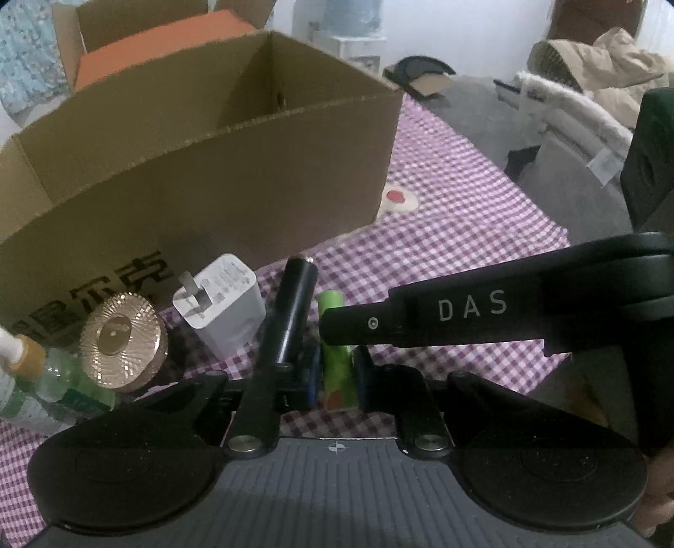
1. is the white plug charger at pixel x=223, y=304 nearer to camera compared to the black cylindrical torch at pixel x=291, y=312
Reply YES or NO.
YES
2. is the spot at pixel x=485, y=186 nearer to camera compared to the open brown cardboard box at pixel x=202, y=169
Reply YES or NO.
NO
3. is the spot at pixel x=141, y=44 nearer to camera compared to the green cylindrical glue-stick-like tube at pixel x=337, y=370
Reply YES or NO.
NO
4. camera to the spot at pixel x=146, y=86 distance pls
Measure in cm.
23.3 cm
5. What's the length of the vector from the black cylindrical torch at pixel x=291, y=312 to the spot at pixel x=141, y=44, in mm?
731 mm
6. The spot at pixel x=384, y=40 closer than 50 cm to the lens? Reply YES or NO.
NO
